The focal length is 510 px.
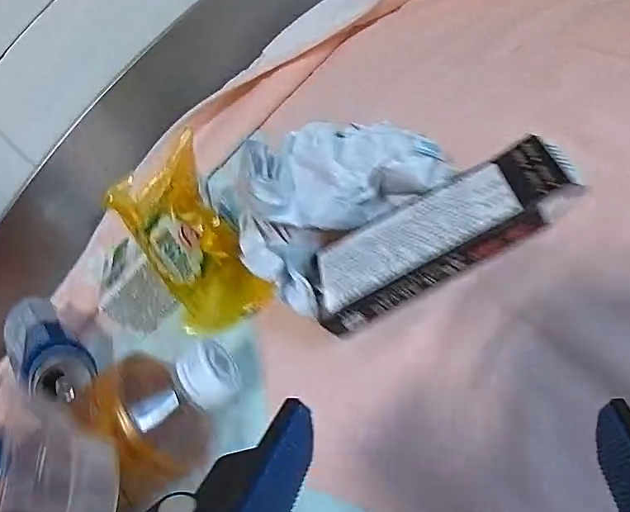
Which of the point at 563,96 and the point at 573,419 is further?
the point at 563,96

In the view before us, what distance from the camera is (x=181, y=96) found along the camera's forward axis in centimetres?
47.3

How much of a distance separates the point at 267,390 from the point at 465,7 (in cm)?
33.0

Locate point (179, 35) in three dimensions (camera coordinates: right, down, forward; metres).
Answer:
(-0.141, -0.209, 0.448)

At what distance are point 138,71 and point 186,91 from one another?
0.176 ft

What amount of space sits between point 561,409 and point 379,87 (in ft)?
0.908

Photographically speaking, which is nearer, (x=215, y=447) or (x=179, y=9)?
(x=215, y=447)

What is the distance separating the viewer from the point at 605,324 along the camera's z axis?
0.163 m

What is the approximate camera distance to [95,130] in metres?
0.454

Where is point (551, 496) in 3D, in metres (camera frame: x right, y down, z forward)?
(0.075, 0.081, 0.142)

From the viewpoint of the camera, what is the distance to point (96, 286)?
1.443 feet

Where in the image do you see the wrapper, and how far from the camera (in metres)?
(187, 236), 0.270 metres

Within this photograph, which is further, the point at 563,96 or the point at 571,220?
the point at 563,96

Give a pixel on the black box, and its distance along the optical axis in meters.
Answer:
[442, 236], 0.214 meters

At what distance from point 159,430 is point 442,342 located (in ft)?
0.456

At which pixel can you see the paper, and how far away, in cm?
(352, 177), 24.5 cm

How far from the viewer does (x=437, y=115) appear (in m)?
0.301

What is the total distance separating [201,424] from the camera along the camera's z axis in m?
0.258

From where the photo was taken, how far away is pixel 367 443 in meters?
0.200

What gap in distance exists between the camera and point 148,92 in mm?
460
